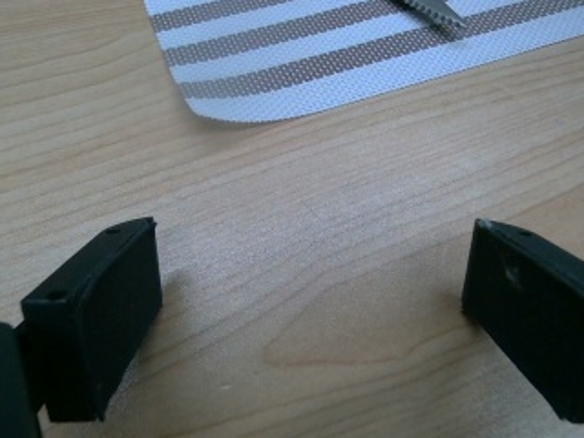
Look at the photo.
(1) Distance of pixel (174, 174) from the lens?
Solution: Roughly 12.0 centimeters from the viewpoint.
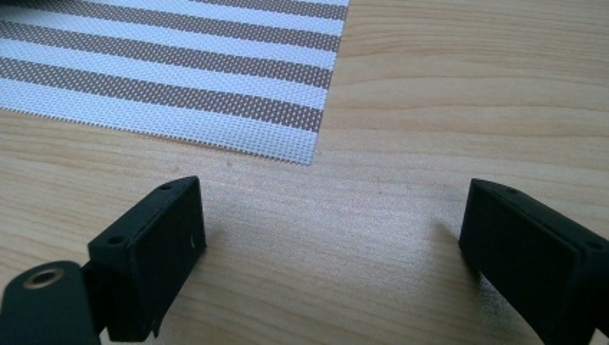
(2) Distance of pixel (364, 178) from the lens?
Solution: Roughly 11.1 centimeters from the viewpoint.
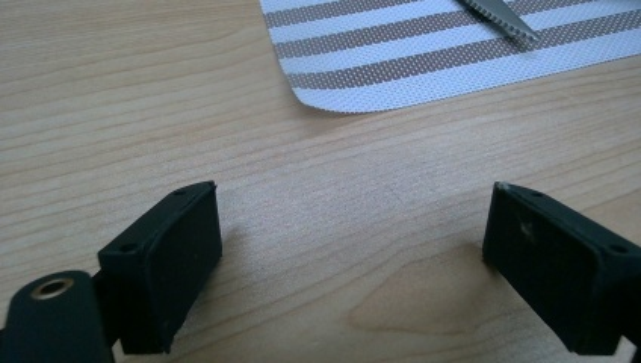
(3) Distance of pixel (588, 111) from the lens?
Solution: Roughly 12.8 centimeters from the viewpoint.
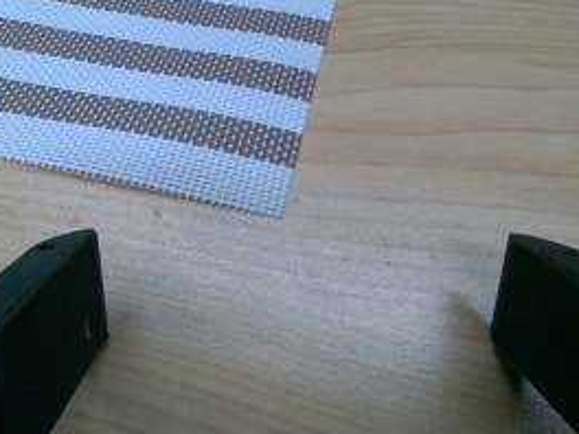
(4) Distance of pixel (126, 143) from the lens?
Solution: Roughly 12.0 centimeters from the viewpoint.
